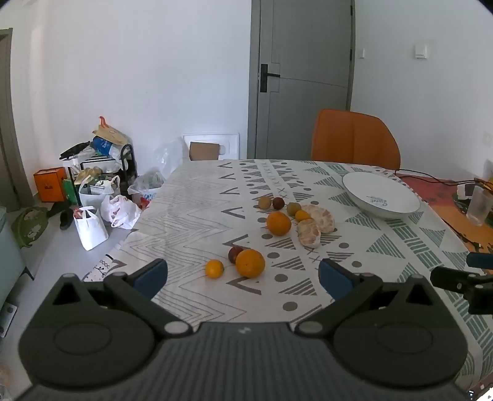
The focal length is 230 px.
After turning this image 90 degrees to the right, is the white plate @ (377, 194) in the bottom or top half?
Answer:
Bottom.
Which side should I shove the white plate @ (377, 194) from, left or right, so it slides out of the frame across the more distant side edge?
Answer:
Right.
